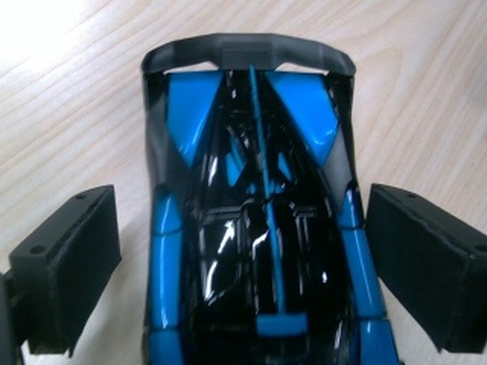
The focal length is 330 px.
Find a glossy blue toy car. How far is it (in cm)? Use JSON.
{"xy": [265, 292], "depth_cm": 7.4}
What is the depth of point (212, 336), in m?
0.07
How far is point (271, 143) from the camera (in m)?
0.09
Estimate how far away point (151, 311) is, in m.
0.07
